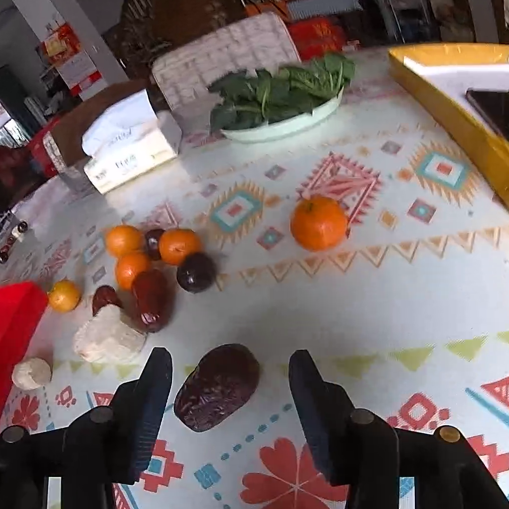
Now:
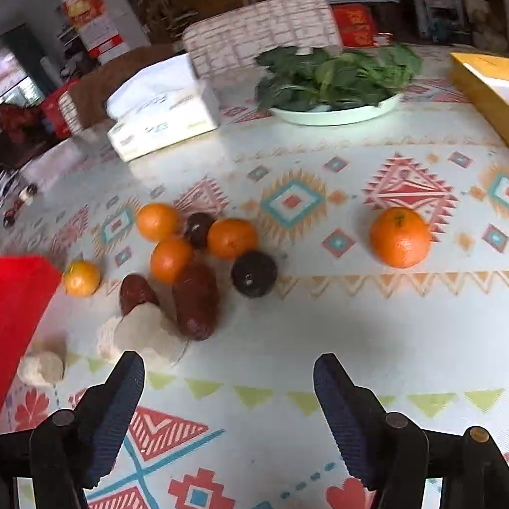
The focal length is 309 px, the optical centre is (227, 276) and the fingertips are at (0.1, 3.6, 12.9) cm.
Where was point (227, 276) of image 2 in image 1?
[175, 277]
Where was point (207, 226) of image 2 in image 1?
[159, 238]
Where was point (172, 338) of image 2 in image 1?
[134, 334]
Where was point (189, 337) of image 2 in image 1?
[146, 330]
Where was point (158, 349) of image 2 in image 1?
[124, 344]
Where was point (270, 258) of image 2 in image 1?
[210, 258]
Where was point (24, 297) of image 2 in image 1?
[17, 318]
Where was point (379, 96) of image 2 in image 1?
[311, 104]
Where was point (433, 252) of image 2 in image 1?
[355, 233]
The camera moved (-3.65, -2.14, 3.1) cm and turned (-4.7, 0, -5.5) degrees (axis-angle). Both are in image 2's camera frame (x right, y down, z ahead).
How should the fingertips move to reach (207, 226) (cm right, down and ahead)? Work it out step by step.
Same point in image 1: (159, 238)
Lens distortion: small
With the camera's turn undone = (159, 238) rotated by (4.7, 0, 5.5) degrees = (163, 206)
Disparity in x = 163 − 207 = -44 px
Pixels from centre = 163 − 227 = -64 px
Depth = (focal length × move right − pixels from centre × move ahead) ÷ disparity = (309 × (-3.65) − (-64) × 3.1) ÷ (-44) = (-1127.85 − (-198.4)) ÷ (-44) = -929.45 ÷ (-44) = 21.1 cm
Right of the camera = (x − centre x) × depth ÷ focal length = (207 − 227) × 21.1 ÷ 309 = -1.4 cm
Down from the camera = (y − centre y) × depth ÷ focal length = (226 − 276) × 21.1 ÷ 309 = -3.4 cm
From the fingertips = (right, down, depth) − fingertips = (-1.4, -3.4, 21.1) − (0.1, 3.6, 12.9) = (-1.5, -7.0, 8.2) cm
Between the fingers? no
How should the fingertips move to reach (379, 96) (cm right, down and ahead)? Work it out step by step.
Same point in image 1: (311, 104)
Lens distortion: too large to triangulate
Depth by eye ≈ 22.1 cm
Right of the camera ≈ 13.9 cm
Down from the camera ≈ -16.5 cm
From the fingertips = (right, down, depth) − fingertips = (13.9, -16.5, 22.1) − (0.1, 3.6, 12.9) = (13.8, -20.1, 9.2) cm
Between the fingers? no
